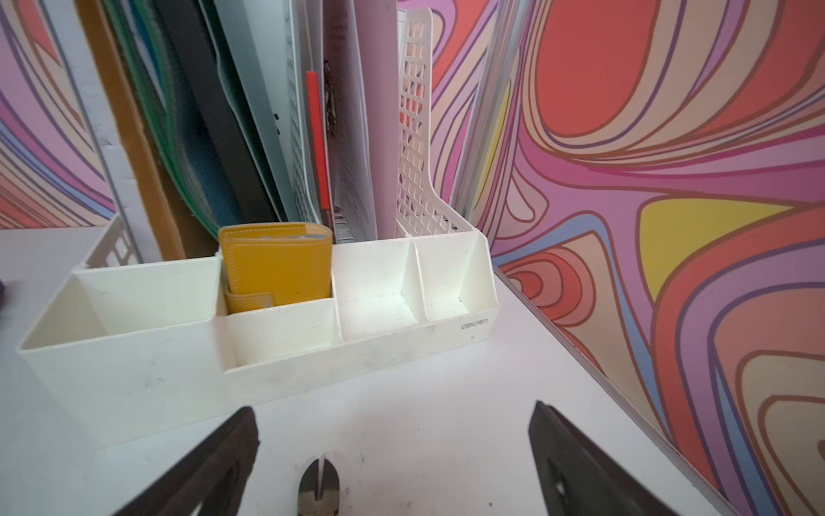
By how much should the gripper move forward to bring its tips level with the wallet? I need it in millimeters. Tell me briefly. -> About 124 mm.
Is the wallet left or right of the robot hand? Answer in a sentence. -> It's left for the wallet.
